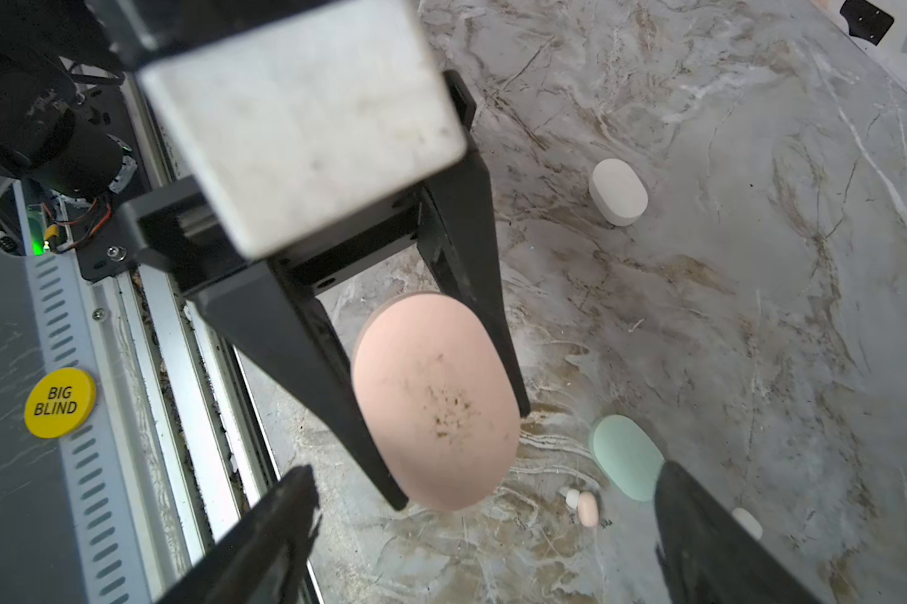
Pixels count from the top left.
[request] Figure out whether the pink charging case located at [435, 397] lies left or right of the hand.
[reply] Hmm, left.
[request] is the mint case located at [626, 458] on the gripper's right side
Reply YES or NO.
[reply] YES.
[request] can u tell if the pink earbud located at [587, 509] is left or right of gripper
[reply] Right.
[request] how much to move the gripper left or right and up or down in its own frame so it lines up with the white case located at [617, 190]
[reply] To line the gripper up with the white case located at [617, 190] in its own frame, it should move 12.3 centimeters to the right and 3.7 centimeters down.
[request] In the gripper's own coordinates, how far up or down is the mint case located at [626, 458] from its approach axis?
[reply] The gripper's vertical error to the mint case located at [626, 458], expressed in its own frame, is 17.8 centimeters down.
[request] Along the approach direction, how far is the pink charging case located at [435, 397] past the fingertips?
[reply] Still 2.2 centimeters.
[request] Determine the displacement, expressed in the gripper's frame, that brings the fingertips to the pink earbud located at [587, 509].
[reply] The gripper should go 7.6 centimeters to the right, 20.9 centimeters down and 13.0 centimeters forward.
